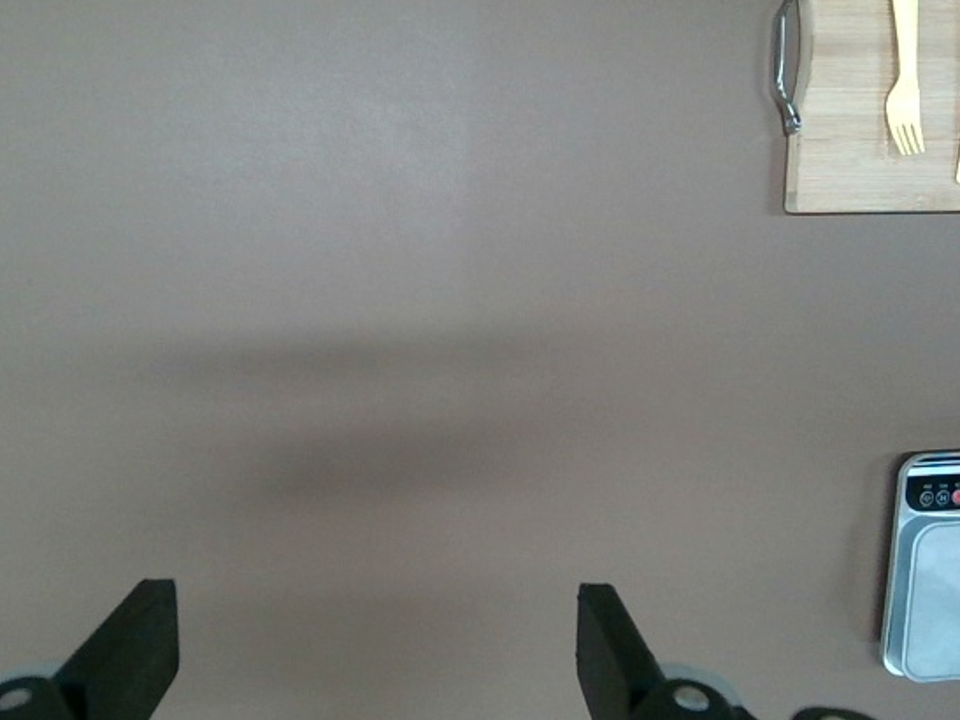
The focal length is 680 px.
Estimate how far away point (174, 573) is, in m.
0.526
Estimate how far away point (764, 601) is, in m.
0.583
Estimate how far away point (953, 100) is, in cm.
51.6
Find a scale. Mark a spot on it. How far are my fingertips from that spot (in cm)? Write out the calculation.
Where the fingertips would meet: at (380, 598), depth ≈ 16.4 cm
Scale: at (929, 606), depth ≈ 56.5 cm
Forward = object depth - fingertip depth = 56.5 - 16.4 = 40.1 cm
Right of the fingertips ≈ 43.5 cm
Down from the fingertips ≈ 16.0 cm
Distance = √(forward² + right² + down²) = √(40.1² + 43.5² + 16.0²) = 61.3 cm
